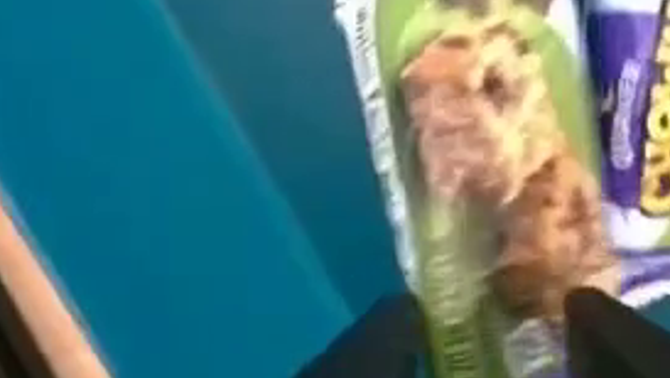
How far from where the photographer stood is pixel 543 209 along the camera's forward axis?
99mm

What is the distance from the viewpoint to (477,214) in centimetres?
9.9

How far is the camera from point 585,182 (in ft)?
0.331

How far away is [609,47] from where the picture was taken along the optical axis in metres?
0.116

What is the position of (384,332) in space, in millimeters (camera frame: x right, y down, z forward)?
(6, 16, 90)

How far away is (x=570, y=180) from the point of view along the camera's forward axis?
0.100 meters

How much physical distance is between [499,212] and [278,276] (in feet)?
0.234

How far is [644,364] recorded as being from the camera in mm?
79

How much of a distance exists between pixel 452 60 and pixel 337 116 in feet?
0.206

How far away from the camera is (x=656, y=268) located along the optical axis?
0.114m

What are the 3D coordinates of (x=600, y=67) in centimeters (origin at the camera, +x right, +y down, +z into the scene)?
(4.1, -1.9, 11.8)

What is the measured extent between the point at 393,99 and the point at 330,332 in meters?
0.074

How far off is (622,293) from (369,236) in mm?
63

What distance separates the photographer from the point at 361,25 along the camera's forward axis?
10.6cm

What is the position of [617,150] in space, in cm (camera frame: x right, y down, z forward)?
(4.2, -0.6, 11.5)

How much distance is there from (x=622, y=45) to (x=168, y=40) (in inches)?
3.60

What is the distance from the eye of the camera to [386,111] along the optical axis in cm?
10.4

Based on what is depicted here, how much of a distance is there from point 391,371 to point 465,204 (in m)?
0.027
